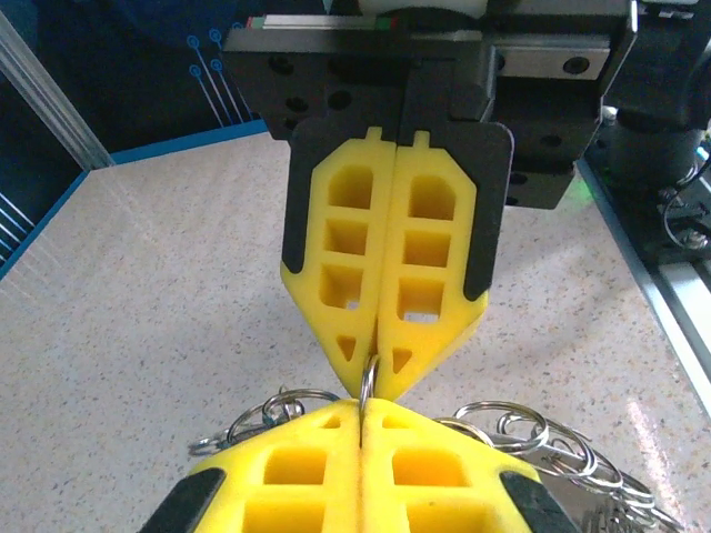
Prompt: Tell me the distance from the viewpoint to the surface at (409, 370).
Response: Around 10.1 cm.

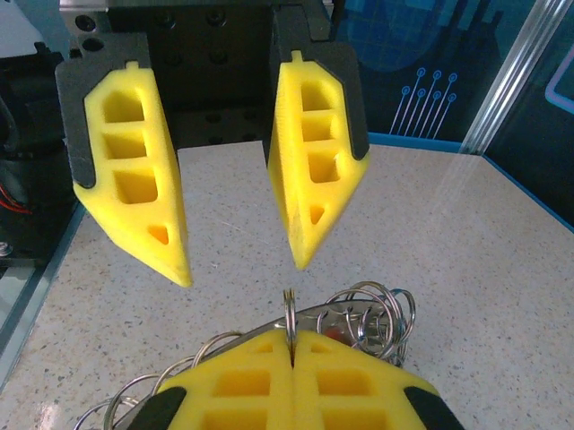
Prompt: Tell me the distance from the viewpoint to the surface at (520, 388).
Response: Around 30.9 cm.

